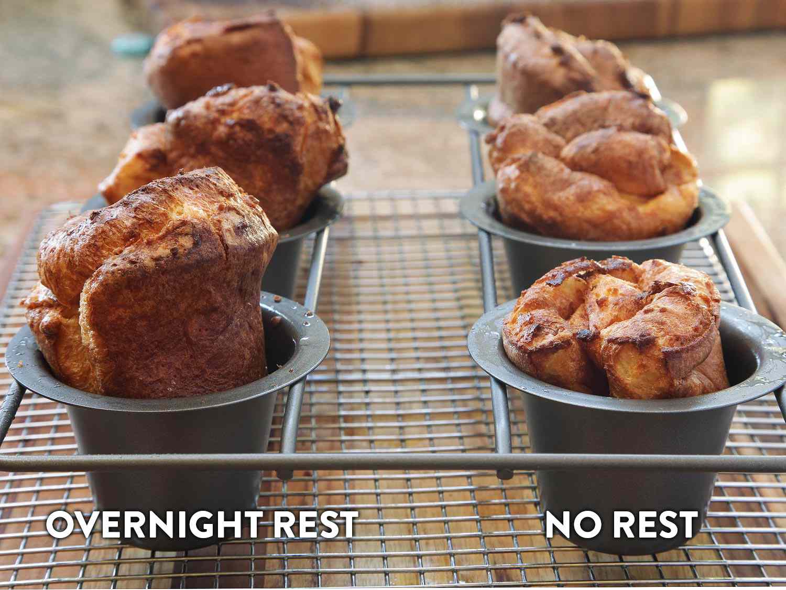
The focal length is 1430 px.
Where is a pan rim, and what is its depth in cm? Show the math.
Position in the image: (270, 384)
Edge pixels: (17, 382), (328, 349)
Size in the image = √((328 − 17)² + (382 − 349)²) = 313 px
Real size ≈ 9.0 cm
Depth = focal length × real size / size in the image = 1430 × 9.0 / 313 = 41.1 cm
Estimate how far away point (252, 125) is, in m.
0.51
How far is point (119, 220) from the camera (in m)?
0.40
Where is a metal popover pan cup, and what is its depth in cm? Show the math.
Position in the image: (182, 425)
Edge pixels: (78, 451), (326, 354)
Size in the image = √((326 − 78)² + (451 − 354)²) = 266 px
Real size ≈ 7.9 cm
Depth = focal length × real size / size in the image = 1430 × 7.9 / 266 = 42.5 cm
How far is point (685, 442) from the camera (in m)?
0.41
